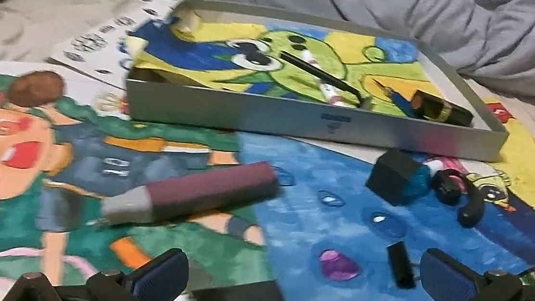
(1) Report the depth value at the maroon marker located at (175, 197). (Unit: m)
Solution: I'd estimate 0.202m.
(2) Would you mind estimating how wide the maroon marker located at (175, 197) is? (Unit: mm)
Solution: About 23mm, judging by the image.
